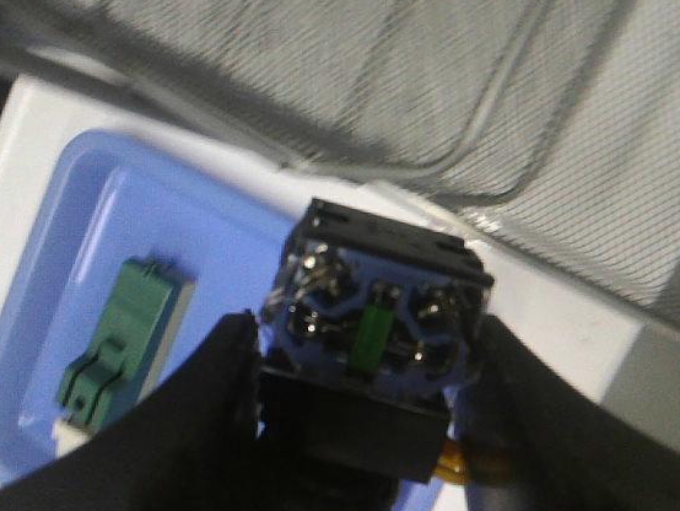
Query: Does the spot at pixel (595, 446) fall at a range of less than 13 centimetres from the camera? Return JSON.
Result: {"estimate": true}
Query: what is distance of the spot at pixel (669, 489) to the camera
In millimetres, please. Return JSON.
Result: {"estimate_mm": 66}
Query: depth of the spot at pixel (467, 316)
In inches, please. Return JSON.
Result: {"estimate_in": 4.2}
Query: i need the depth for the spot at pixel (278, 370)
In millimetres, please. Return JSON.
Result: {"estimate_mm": 105}
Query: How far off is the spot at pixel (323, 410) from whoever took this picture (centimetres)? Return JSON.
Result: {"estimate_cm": 10.5}
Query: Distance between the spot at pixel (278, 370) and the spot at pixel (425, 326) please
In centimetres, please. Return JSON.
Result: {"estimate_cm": 2.7}
